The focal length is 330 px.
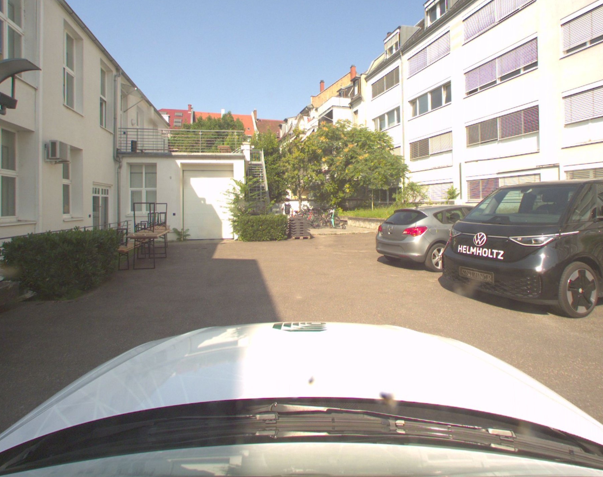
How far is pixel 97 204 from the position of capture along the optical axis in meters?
12.9

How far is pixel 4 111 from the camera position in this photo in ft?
21.2

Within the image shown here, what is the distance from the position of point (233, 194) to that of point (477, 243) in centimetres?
1271

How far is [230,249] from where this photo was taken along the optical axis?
442 inches

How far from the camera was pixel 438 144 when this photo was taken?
2060cm

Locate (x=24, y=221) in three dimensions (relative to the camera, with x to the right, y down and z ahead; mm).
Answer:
(-7273, -439, 8419)

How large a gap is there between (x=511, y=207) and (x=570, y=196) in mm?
769

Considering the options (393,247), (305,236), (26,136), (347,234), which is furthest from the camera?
(347,234)

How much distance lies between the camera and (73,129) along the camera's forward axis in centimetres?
1039

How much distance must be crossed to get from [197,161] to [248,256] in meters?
7.42

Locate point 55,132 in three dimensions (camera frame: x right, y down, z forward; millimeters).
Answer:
(-7433, -3154, 9359)

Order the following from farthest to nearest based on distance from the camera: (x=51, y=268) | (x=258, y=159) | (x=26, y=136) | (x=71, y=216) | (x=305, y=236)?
1. (x=258, y=159)
2. (x=305, y=236)
3. (x=71, y=216)
4. (x=26, y=136)
5. (x=51, y=268)

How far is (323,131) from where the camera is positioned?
2218cm

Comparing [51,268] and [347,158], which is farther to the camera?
[347,158]

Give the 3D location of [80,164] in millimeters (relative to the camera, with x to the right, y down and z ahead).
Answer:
(-7825, -2593, 11125)

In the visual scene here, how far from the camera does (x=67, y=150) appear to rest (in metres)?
9.34

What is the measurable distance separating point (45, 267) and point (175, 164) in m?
10.5

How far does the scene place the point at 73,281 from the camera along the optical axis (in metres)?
5.52

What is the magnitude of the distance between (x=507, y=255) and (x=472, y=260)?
1.66 ft

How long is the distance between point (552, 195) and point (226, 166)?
1310 centimetres

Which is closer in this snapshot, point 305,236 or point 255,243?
point 255,243

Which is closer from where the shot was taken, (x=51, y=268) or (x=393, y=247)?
(x=51, y=268)

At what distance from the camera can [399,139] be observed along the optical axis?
79.5 feet
